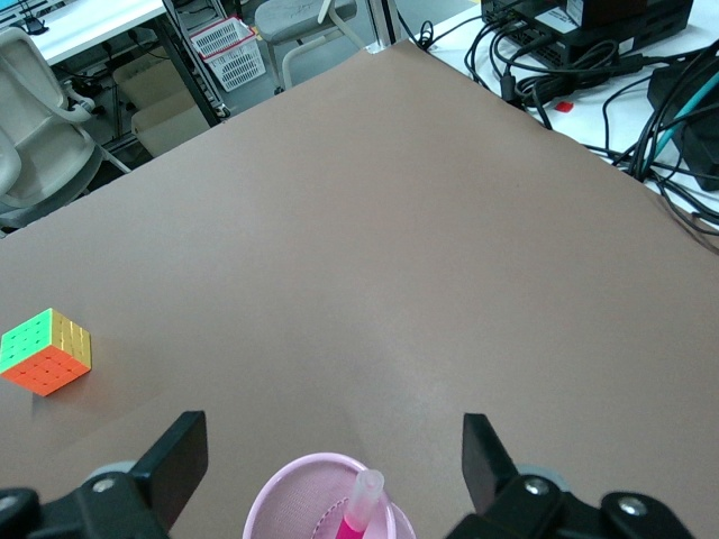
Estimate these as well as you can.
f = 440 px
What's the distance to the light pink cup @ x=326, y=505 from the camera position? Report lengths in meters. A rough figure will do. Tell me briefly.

In camera coordinates, the light pink cup @ x=326, y=505 has a depth of 0.32 metres.

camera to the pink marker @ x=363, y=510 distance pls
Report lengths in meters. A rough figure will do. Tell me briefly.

In this image, the depth of the pink marker @ x=363, y=510 is roughly 0.24 metres.

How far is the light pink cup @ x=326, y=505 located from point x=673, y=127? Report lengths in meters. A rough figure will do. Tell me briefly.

The light pink cup @ x=326, y=505 and point x=673, y=127 are 0.49 metres apart.

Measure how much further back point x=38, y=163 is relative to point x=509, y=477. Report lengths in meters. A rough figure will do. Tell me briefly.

Behind point x=509, y=477, at a greater camera distance, sits point x=38, y=163, by 1.36 metres.

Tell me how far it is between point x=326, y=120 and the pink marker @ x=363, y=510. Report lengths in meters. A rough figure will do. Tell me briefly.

As the crow flies, point x=326, y=120 to the pink marker @ x=363, y=510 is 0.58 metres.

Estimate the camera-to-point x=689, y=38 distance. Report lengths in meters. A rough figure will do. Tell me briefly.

From where the picture was taken, point x=689, y=38 is about 0.58 metres away.

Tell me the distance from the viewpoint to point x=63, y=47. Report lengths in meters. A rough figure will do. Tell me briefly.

Seen from the camera, point x=63, y=47 lies at a depth of 1.50 metres.

